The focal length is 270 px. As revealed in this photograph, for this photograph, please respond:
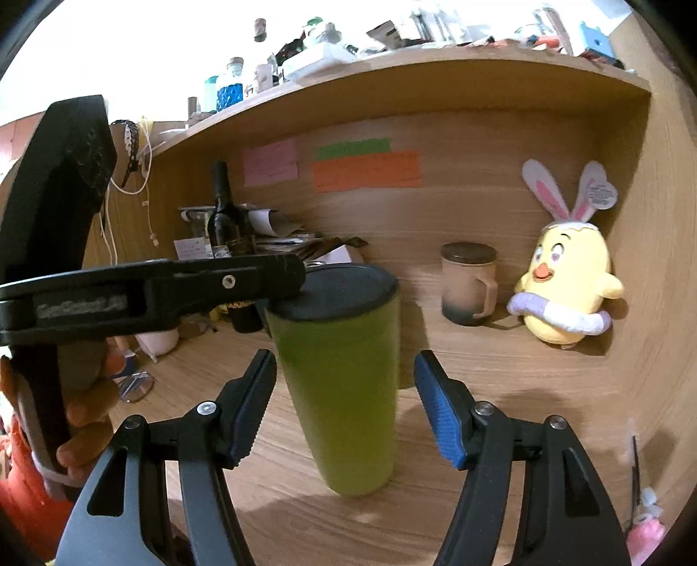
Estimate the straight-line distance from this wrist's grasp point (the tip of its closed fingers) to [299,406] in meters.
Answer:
0.035

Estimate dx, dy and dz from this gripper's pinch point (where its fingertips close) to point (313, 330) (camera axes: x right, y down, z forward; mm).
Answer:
(-13, -21, -27)

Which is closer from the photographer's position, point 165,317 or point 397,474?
point 165,317

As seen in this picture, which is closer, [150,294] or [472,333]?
[150,294]

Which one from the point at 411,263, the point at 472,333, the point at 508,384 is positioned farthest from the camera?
the point at 411,263

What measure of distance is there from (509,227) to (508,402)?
0.294 meters

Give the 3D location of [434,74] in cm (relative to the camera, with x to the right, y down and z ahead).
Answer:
(9.6, -22.5, 20.2)

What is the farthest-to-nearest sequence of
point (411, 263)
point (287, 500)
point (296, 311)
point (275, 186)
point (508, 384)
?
1. point (275, 186)
2. point (411, 263)
3. point (508, 384)
4. point (287, 500)
5. point (296, 311)

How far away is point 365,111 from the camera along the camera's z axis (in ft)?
1.164

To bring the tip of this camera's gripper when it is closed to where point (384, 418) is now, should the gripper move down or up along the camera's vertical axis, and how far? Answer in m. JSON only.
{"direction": "down", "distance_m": 0.035}

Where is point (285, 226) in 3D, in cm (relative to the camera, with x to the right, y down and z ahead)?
(-11.5, -12.3, 51.2)

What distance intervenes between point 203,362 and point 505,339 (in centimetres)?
47.1

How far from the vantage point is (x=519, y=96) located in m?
0.225

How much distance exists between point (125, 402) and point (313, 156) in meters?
0.546

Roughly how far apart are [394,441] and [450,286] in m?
0.291

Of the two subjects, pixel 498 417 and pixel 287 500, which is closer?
pixel 498 417

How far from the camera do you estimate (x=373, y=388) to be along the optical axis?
121mm

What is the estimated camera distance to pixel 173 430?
0.067m

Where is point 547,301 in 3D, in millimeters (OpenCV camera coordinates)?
(251, 16, 261)

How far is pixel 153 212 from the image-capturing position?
422 mm

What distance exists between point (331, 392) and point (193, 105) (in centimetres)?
49.8

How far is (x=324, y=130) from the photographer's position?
0.446 meters

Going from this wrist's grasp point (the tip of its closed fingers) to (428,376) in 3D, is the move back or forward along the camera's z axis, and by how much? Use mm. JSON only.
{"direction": "back", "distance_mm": 30}

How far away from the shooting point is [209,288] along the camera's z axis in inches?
3.47

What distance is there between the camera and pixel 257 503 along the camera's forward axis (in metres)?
0.169

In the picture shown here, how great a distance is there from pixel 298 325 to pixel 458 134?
0.426 metres

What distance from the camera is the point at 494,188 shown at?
374 millimetres
